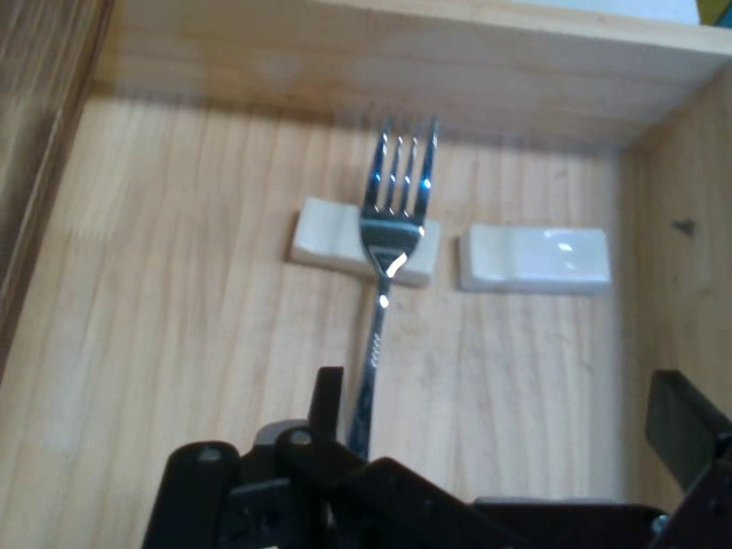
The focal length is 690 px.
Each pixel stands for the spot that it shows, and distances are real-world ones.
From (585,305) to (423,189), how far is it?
105 mm

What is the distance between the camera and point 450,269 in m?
0.365

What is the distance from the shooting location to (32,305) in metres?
0.341

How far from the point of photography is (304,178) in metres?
0.377

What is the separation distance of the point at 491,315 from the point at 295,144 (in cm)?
14.2

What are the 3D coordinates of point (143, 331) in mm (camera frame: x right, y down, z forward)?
(-109, 28, 340)

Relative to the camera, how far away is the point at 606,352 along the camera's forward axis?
357 mm

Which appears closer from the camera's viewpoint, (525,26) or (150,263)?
(525,26)

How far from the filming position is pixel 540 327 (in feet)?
1.177

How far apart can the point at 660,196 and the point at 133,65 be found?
0.287 m

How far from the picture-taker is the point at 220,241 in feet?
1.180

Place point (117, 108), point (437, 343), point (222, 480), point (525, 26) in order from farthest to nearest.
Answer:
point (117, 108)
point (437, 343)
point (525, 26)
point (222, 480)

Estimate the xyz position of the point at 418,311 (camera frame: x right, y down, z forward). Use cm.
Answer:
(2.6, 2.0, 35.6)

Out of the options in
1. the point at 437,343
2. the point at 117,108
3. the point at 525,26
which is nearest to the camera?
the point at 525,26

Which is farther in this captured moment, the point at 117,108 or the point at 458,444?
the point at 117,108

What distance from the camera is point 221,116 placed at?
15.17 inches

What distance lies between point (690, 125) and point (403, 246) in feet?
0.511

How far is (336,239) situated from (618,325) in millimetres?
153

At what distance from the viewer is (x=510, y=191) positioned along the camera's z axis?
0.384 meters

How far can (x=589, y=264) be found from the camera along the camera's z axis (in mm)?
355

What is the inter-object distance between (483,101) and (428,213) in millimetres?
65

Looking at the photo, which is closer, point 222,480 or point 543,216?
point 222,480

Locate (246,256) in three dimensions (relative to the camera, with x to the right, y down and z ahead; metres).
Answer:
(-0.062, -0.009, 0.358)
